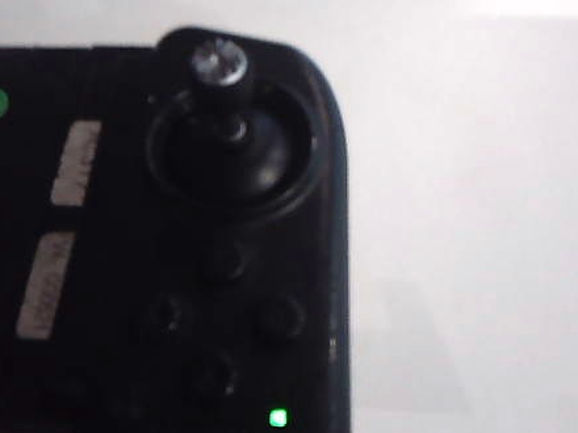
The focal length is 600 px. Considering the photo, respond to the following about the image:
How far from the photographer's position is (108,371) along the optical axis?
0.08 metres

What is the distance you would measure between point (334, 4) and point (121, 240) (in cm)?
10.3

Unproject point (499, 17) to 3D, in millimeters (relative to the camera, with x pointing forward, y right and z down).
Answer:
(162, 56, -53)

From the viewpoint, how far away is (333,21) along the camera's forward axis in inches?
6.44

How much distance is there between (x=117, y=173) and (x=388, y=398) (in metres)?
0.07

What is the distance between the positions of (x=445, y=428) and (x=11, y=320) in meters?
0.08

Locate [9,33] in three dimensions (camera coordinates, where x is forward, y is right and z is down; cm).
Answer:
(16.6, -7.8, -5.1)

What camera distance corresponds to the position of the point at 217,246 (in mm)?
90

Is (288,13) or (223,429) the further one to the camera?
(288,13)

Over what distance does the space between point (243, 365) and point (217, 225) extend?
0.88 inches

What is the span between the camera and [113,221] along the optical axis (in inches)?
3.80

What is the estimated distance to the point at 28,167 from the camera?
0.11m

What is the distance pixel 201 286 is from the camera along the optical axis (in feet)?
0.29

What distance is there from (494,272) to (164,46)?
8.3 cm

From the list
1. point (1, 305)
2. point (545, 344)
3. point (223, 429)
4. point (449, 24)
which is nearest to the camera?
point (223, 429)

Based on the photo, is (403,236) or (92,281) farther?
(403,236)

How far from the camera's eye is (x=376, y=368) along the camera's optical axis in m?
0.12

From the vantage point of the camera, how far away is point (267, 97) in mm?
101

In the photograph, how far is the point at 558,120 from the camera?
14.7cm

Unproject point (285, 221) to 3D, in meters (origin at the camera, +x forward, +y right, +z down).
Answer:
(0.091, -0.001, 0.001)

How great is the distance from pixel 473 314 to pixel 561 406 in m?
0.02

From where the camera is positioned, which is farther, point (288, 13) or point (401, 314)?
point (288, 13)

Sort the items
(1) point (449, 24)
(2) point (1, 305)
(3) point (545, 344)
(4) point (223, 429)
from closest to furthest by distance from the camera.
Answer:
(4) point (223, 429) → (2) point (1, 305) → (3) point (545, 344) → (1) point (449, 24)
